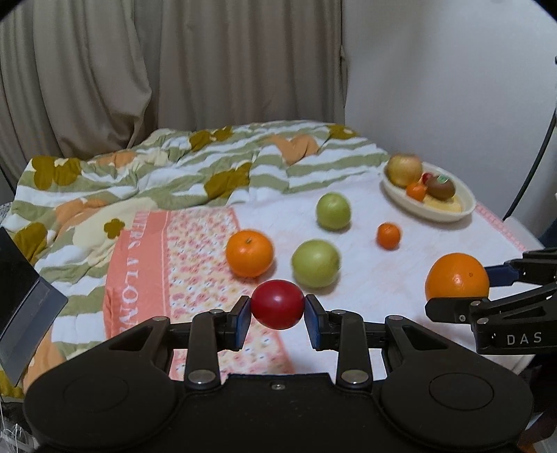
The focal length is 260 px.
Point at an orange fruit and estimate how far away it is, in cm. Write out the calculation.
Location: (250, 252)
Endpoints: (225, 253), (273, 253)
Apparent size = 273 - 225 = 48 px
Actual size ~ 5.4 cm
Depth = focal length * actual size / apparent size = 260 * 5.4 / 48 = 29.2 cm
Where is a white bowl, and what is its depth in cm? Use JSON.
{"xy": [397, 194], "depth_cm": 39.4}
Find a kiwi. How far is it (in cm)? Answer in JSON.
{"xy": [439, 186], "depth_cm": 41.4}
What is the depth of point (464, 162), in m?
0.80
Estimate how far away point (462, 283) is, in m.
0.15
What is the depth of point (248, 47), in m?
1.09
